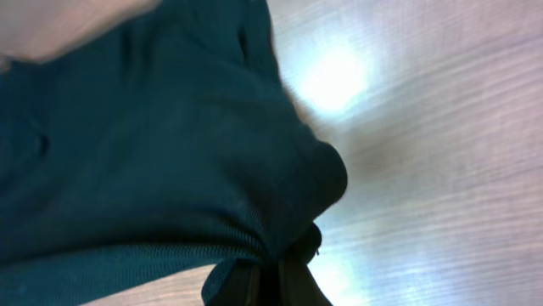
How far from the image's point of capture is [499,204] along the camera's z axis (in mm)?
261

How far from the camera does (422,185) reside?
278 mm

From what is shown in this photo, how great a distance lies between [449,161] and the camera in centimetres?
27.0

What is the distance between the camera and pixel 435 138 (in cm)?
27.2

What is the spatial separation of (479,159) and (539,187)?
0.053 meters

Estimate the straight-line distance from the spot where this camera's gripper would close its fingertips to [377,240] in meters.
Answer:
0.239

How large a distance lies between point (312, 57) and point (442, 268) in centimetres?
25.8

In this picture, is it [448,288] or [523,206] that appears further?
[448,288]

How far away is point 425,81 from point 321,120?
10.9 cm

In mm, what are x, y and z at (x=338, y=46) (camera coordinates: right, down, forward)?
(74, -112, 292)

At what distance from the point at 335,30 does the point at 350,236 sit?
0.223 m

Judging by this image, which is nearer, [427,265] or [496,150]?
[496,150]

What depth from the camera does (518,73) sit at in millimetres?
250

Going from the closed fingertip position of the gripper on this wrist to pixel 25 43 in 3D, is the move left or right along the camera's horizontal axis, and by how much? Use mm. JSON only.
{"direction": "left", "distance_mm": 331}

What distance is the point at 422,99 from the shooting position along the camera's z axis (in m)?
0.273

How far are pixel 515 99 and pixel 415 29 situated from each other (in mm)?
112

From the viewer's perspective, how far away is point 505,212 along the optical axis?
0.853ft

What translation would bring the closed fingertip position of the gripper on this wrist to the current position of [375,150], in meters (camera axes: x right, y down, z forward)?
(0.112, -0.037, 0.194)

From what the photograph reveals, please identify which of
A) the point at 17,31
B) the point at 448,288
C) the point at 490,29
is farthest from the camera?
the point at 17,31

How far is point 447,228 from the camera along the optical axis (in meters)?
0.275

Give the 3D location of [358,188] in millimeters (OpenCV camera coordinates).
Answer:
(96, 39, 296)

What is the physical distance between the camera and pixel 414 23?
0.271m

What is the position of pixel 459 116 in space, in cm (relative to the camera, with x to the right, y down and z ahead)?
(18.5, -3.4, 26.5)

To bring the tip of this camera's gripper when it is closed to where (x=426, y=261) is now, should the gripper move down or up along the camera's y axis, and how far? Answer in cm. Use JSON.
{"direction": "down", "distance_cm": 7.8}

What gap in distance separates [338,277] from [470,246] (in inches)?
5.38

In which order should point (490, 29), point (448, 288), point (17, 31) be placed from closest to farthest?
point (490, 29), point (448, 288), point (17, 31)
